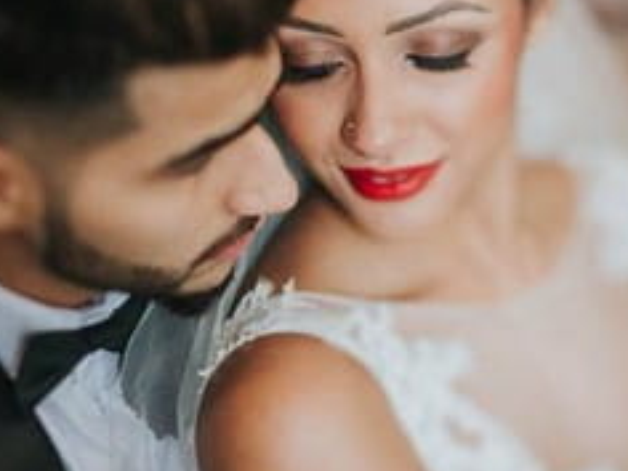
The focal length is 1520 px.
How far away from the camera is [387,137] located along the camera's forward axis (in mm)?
970

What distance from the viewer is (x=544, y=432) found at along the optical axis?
1.28 m

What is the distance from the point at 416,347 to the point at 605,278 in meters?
0.30

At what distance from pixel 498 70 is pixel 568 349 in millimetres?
380

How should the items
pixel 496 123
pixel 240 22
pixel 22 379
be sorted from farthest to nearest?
pixel 496 123
pixel 22 379
pixel 240 22

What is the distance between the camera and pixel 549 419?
1.29 m

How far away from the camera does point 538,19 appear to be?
1.09 metres

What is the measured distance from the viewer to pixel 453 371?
118 cm

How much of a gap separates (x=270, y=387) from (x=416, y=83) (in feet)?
0.72

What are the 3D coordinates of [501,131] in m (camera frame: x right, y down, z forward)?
(0.13, -0.07, 1.09)

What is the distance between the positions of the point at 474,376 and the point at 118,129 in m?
0.55

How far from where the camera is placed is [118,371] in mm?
911

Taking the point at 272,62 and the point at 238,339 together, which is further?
the point at 238,339

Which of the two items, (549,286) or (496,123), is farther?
(549,286)

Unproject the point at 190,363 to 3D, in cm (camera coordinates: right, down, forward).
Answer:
(-8, 8, 94)

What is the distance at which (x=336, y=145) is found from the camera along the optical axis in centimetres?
98

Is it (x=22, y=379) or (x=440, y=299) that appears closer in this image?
(x=22, y=379)

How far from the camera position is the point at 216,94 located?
0.77 metres

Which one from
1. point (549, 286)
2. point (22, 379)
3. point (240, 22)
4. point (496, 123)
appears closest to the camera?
point (240, 22)

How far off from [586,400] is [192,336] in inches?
20.0

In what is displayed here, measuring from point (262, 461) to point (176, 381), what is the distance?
3.6 inches

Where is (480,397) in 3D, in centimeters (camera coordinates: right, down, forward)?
(14, 13, 123)

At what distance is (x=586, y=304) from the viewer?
1.35m
